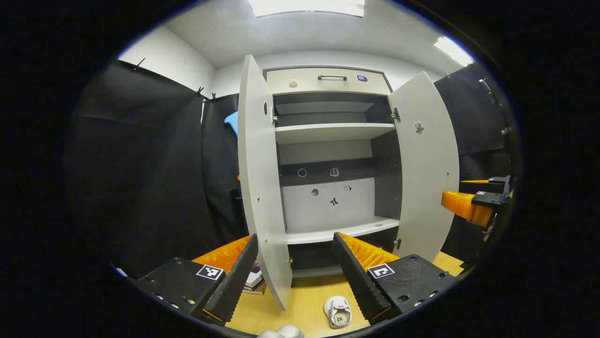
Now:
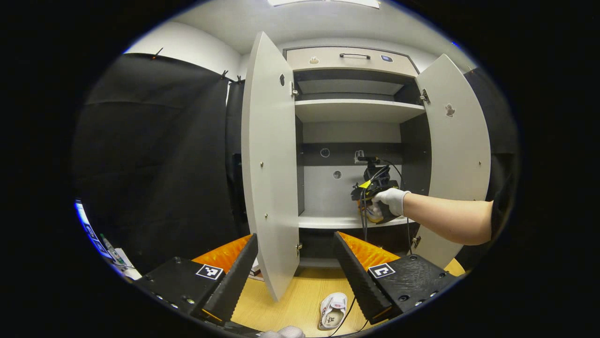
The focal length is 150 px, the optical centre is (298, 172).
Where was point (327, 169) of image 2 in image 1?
[305, 188]
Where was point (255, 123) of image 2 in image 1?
[251, 161]
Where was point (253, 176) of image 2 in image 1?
[255, 210]
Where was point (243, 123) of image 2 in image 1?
[241, 162]
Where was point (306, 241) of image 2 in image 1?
[295, 256]
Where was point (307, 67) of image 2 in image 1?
[287, 91]
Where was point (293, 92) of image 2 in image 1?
[274, 118]
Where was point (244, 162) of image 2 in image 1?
[246, 198]
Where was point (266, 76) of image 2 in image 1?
[255, 109]
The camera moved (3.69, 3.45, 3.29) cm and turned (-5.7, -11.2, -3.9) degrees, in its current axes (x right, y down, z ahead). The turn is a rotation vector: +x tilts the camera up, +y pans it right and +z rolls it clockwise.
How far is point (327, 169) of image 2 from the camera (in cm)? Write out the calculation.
Same point in image 1: (305, 188)
Lens distortion: small
Without the rotation = (305, 188) rotated by (5.7, 11.2, 3.9) degrees = (334, 175)
Shift in x = 334 - 327 = 7 px, too small to triangulate
Estimated depth ≈ 66.9 cm
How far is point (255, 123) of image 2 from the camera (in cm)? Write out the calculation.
Same point in image 1: (251, 161)
Lens distortion: too large to triangulate
Estimated depth ≈ 20.4 cm
